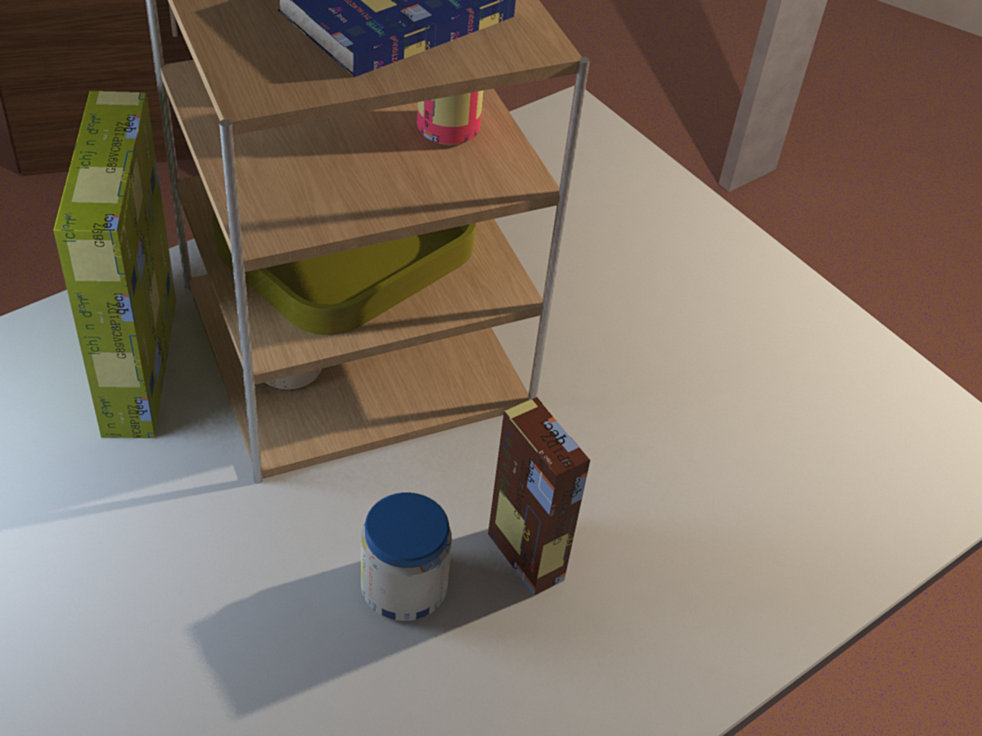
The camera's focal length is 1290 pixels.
<question>Camera distance of the jar at [405, 556]? Use centimetres.</question>
<answer>119 cm</answer>
<question>Camera distance of the box at [537, 495]? Use centimetres.</question>
<answer>120 cm</answer>
<question>Camera distance of the spot at pixel [389, 481]? Use centimetres.</question>
<answer>138 cm</answer>
<question>Camera distance of the spot at pixel [646, 60]? Use centimetres.</question>
<answer>354 cm</answer>
